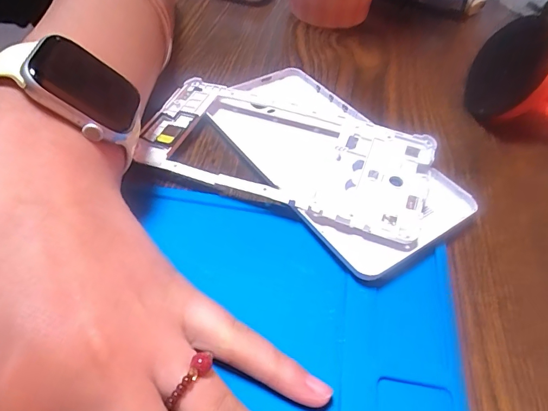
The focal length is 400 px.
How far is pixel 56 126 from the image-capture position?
138 mm

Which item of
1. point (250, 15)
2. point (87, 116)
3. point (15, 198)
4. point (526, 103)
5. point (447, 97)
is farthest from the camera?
point (250, 15)

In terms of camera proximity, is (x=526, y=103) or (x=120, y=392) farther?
(x=526, y=103)

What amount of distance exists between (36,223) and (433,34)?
307 millimetres

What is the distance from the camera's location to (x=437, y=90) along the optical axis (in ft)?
0.839

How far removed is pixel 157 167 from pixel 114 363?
10.5 centimetres

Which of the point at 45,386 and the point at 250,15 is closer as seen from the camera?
the point at 45,386

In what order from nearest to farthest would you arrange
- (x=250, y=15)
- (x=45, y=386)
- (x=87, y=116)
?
(x=45, y=386) → (x=87, y=116) → (x=250, y=15)

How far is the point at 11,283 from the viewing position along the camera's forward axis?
0.107 m

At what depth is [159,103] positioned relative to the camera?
8.77 inches

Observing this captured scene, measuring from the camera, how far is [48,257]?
0.114 m

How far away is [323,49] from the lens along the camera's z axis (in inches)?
10.97

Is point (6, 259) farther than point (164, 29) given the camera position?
No

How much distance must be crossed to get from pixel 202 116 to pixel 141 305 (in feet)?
0.408

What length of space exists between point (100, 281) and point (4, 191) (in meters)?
0.039

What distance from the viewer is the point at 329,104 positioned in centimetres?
24.0

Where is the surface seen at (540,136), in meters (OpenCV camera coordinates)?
(0.150, -0.039, 0.225)

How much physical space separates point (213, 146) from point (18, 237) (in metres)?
0.115

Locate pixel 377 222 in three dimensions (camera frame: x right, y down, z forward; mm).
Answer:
(44, 7, 171)

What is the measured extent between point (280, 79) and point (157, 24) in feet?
0.260

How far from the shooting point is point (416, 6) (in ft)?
1.090

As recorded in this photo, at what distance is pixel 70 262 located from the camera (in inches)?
4.59

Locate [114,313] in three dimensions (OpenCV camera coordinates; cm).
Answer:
(-4.6, 3.1, 11.5)
